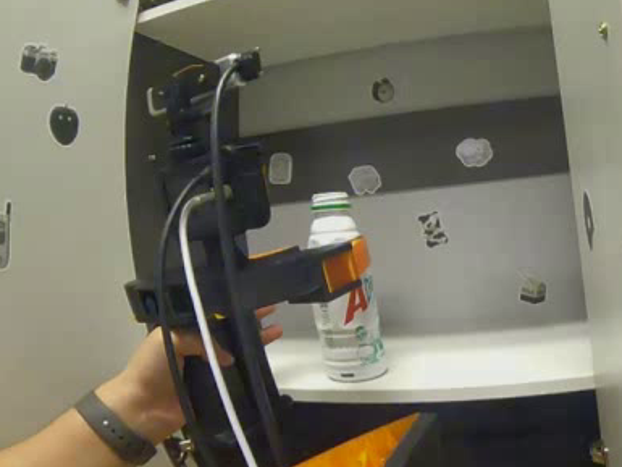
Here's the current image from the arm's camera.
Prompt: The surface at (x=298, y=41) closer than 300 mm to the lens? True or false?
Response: false

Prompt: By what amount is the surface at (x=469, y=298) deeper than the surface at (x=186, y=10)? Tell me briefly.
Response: 173 mm behind.

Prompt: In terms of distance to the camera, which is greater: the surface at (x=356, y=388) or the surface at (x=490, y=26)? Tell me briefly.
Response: The surface at (x=490, y=26), I'd say.

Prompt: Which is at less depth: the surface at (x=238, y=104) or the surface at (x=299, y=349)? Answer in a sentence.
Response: The surface at (x=299, y=349) is the nearer one.

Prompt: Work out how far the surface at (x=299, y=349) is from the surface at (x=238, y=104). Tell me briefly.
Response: Approximately 450 mm.

